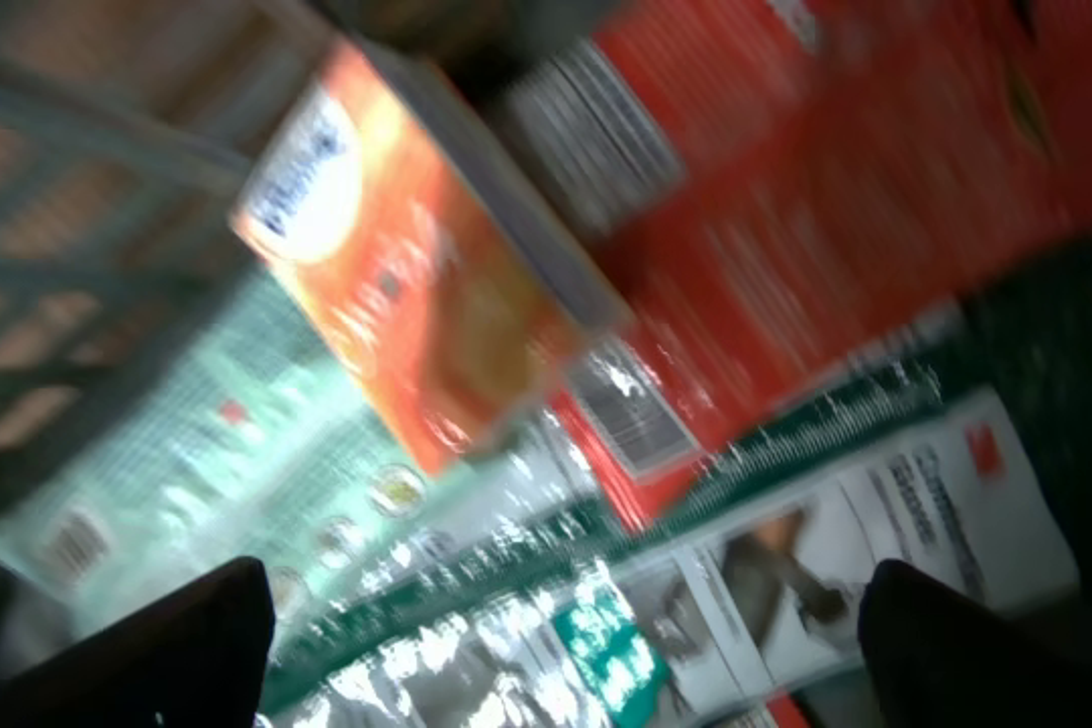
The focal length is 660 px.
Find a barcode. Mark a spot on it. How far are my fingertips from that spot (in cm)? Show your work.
Where the fingertips would meet: at (554, 597), depth ≈ 9.5 cm
Barcode: at (629, 415), depth ≈ 15.4 cm
Ahead = object depth − fingertip depth = 15.4 − 9.5 = 5.9 cm
Right of the fingertips ≈ 1.7 cm
Down from the fingertips ≈ -2.2 cm
Distance = √(ahead² + right² + down²) = √(5.9² + 1.7² + (-2.2)²) = 6.5 cm
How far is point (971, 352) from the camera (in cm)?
16.5
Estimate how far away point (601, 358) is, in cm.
15.0
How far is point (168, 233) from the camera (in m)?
0.138
